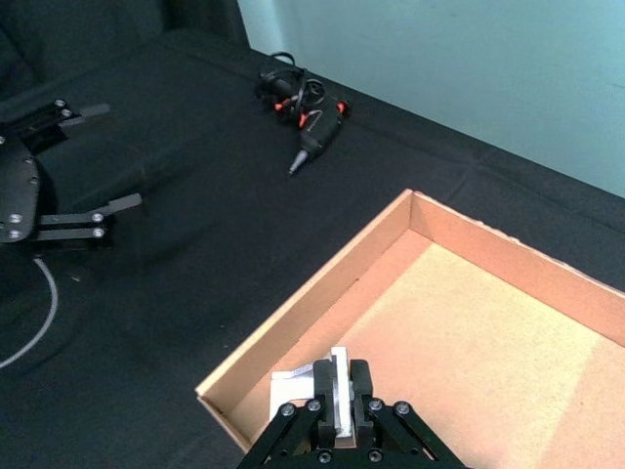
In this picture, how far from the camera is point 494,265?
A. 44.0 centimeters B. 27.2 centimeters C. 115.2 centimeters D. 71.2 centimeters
B

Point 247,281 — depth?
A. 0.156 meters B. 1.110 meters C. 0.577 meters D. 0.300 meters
D

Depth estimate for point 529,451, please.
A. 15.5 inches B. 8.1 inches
B

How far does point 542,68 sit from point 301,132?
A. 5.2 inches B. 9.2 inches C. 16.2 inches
C

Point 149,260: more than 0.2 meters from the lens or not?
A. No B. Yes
B

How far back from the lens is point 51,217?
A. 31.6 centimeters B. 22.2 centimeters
B

